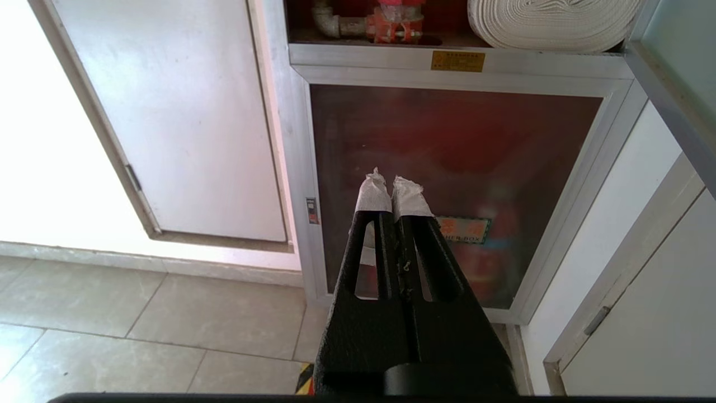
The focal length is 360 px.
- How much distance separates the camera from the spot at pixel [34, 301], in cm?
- About 140.3 cm from the camera.
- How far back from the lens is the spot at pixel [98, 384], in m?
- Roughly 1.175 m.
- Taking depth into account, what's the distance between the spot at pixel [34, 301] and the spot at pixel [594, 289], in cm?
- Just about 187.3 cm.
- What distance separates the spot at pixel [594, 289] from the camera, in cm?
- The spot at pixel [594, 289] sits about 78.9 cm away.
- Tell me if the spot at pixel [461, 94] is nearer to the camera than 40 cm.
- no
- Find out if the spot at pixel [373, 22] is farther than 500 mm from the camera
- yes
